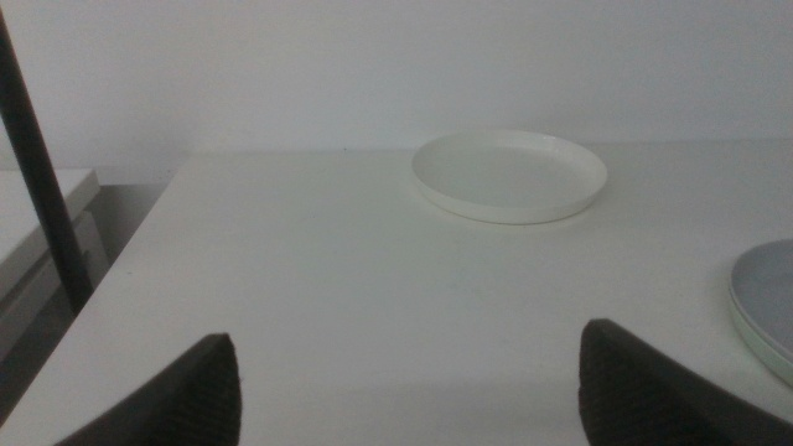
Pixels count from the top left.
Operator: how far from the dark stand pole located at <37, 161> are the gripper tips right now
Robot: 39.0 cm.
